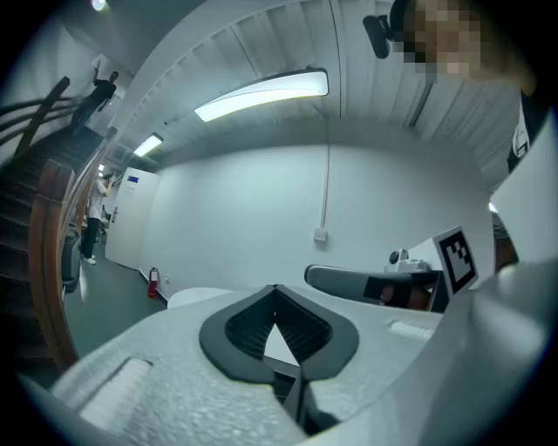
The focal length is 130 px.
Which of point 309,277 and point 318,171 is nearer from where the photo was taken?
point 309,277

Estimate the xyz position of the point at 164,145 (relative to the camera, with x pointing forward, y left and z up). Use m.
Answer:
(1.952, 2.319, 1.573)

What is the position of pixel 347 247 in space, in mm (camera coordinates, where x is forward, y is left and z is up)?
(883, -507, -185)

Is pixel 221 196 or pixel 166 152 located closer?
pixel 221 196

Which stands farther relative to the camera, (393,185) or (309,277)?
(393,185)

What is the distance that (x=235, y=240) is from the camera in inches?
46.88

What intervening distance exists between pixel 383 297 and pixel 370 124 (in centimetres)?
170.5

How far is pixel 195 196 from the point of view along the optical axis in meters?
1.545

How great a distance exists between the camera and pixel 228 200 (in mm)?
1328

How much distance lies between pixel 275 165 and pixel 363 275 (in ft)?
4.218

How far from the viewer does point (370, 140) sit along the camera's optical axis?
0.993 meters

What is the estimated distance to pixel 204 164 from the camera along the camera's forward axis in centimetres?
165.4

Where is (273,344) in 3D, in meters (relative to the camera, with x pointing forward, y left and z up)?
(0.478, 0.021, -0.567)

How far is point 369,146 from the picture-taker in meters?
0.985

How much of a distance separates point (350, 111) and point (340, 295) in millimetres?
1732

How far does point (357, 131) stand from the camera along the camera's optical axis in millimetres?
1050

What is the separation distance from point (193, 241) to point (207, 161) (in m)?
1.126

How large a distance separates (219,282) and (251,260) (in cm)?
43.7

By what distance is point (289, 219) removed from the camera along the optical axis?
106.9 cm

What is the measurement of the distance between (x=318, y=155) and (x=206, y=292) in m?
1.491

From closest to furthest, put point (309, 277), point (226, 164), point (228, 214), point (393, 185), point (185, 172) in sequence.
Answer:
point (309, 277)
point (393, 185)
point (228, 214)
point (226, 164)
point (185, 172)

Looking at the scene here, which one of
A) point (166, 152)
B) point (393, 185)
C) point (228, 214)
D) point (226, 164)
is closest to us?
point (393, 185)

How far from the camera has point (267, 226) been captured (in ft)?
3.672
